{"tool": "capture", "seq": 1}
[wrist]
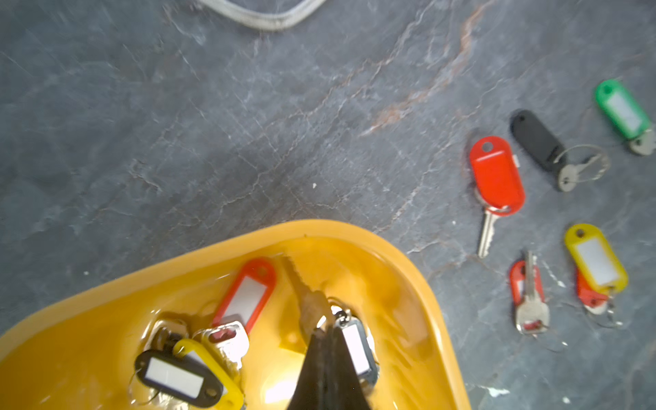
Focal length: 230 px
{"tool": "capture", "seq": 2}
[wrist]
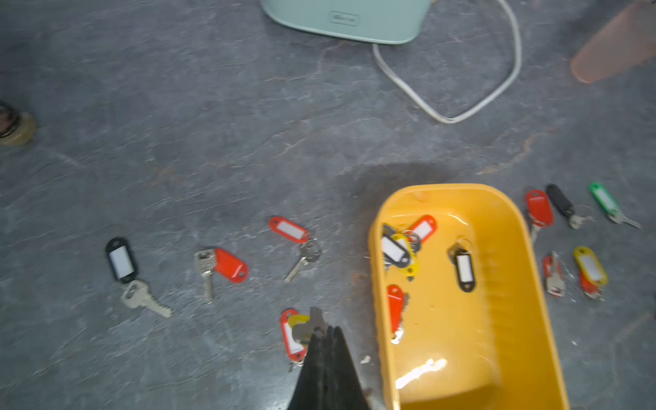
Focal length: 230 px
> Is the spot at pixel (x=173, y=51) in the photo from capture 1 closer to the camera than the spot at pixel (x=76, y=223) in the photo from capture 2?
Yep
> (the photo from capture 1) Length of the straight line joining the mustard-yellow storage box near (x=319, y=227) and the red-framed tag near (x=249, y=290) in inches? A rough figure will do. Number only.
3
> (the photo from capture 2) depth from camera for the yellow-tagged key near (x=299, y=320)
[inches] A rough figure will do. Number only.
10
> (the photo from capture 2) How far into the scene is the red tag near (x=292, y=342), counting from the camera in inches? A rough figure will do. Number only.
10
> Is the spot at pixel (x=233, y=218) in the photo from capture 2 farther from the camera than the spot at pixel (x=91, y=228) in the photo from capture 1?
Yep
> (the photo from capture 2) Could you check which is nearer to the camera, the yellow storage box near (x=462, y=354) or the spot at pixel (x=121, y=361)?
spot at pixel (x=121, y=361)
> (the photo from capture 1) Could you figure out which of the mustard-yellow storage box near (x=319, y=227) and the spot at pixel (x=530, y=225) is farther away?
spot at pixel (x=530, y=225)
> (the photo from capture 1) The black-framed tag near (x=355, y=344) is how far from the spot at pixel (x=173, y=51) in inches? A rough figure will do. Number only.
8
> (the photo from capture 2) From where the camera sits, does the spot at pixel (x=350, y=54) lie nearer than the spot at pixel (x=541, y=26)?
Yep
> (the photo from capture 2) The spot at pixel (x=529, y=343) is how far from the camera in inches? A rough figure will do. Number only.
9
